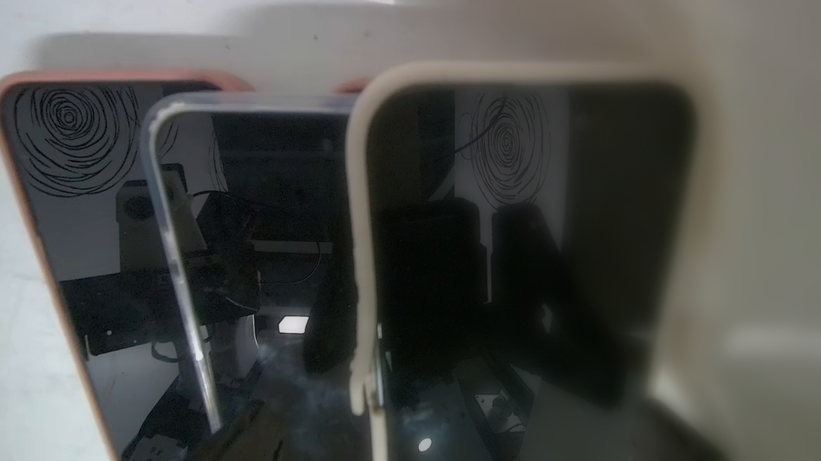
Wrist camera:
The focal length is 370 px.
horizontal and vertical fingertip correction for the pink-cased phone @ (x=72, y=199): 0.112 meters left, 0.042 meters up
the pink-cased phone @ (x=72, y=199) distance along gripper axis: 0.033 meters
